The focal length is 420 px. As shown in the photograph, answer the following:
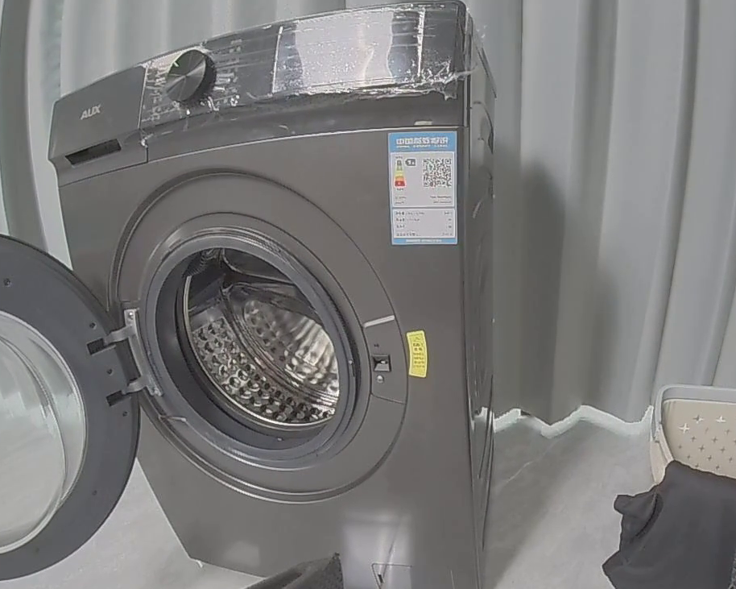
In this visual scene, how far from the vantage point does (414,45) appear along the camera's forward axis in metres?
0.371

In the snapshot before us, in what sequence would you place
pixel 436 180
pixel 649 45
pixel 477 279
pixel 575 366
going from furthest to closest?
1. pixel 575 366
2. pixel 649 45
3. pixel 477 279
4. pixel 436 180

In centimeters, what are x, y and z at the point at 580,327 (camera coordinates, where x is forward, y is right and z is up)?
(94.2, 52.0, -7.5)

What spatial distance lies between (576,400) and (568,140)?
0.684m

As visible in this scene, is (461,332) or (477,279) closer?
(461,332)

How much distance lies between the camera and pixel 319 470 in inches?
22.48

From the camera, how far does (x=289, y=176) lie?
45.5cm

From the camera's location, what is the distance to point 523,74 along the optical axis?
0.868m

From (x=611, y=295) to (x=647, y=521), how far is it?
0.684 metres

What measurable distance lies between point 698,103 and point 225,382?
1.138 meters

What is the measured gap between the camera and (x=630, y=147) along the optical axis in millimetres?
814

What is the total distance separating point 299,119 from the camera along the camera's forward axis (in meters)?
0.431

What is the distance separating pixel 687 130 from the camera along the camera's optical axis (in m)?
0.738

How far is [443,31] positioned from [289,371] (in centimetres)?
66.9

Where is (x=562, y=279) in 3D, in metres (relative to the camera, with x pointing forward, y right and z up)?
(0.894, 0.439, 0.042)

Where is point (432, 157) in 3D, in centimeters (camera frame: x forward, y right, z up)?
(39.7, 5.6, 13.2)

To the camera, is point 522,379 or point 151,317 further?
point 522,379

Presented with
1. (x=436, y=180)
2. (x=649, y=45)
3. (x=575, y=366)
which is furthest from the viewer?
(x=575, y=366)

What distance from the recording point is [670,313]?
0.889 m

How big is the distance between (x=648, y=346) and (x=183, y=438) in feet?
3.345

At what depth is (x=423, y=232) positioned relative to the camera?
16.55 inches

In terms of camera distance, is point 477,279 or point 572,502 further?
point 572,502

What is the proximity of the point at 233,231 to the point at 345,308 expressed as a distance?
159 millimetres
